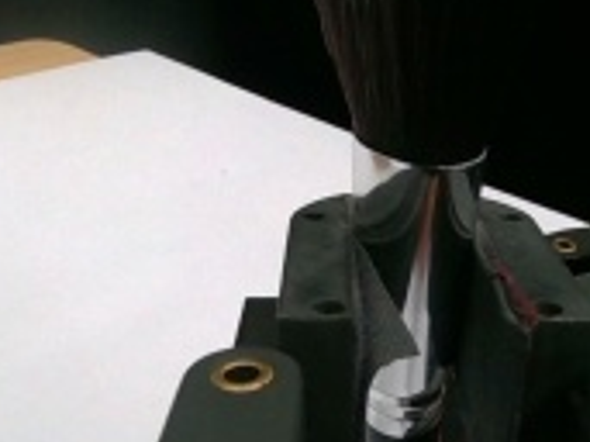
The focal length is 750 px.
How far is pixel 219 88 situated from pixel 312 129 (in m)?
0.087

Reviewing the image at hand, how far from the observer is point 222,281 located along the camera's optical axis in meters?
0.356

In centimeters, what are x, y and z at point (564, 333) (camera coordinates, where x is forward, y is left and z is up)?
(7.2, -2.6, -1.1)

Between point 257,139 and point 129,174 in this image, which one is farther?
point 257,139

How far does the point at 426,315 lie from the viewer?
0.091 m

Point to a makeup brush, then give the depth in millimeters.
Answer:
(422,70), 78 millimeters

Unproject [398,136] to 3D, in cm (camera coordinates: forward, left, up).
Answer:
(8.3, -1.2, 0.9)

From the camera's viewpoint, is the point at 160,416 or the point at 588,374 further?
the point at 160,416

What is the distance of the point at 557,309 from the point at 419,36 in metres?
0.031

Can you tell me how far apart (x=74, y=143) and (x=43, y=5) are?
1084 millimetres

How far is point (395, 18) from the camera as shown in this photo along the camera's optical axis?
0.251 feet

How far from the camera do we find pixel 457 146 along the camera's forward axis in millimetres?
83

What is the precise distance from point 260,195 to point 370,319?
1.148 feet

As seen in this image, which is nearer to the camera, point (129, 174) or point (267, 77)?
point (129, 174)

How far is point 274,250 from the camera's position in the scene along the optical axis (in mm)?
388

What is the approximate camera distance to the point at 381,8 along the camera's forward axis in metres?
0.077

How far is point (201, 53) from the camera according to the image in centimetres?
147.2

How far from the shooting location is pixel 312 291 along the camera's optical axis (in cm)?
8.1
